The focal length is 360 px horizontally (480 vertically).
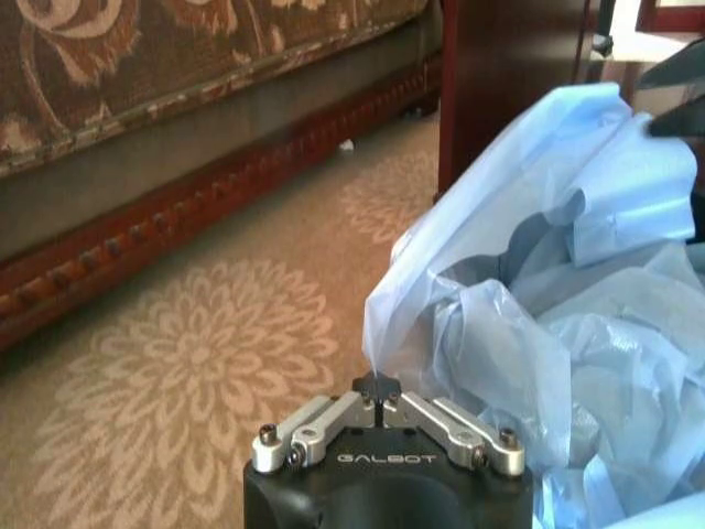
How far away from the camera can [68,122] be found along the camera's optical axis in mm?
449

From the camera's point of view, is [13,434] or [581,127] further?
[13,434]

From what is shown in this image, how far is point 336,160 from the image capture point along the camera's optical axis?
1110 mm

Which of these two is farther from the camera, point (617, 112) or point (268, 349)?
point (268, 349)

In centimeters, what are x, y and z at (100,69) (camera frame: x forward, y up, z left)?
(46.4, 19.4, 33.5)

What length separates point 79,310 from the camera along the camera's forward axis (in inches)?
27.12

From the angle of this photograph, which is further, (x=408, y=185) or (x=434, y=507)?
(x=408, y=185)

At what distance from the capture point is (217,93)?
23.38 inches

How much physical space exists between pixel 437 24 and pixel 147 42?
937mm

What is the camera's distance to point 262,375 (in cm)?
54.6

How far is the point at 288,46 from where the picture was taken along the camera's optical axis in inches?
26.48

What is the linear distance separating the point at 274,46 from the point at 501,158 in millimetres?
542

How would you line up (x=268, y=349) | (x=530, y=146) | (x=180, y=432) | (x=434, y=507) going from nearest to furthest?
(x=434, y=507), (x=530, y=146), (x=180, y=432), (x=268, y=349)

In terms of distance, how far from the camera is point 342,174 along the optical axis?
1.03m

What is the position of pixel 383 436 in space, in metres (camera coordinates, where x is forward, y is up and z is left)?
(0.139, -0.049, -0.010)

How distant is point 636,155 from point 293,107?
730mm

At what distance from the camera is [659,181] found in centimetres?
20.6

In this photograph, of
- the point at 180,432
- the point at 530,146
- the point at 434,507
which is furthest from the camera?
the point at 180,432

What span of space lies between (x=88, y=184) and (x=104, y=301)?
0.23m

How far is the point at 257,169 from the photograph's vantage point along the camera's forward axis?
772 mm

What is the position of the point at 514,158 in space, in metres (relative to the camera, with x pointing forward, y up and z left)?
(0.235, 0.054, -0.103)

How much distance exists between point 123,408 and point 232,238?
0.38 meters

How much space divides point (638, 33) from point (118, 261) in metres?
2.78
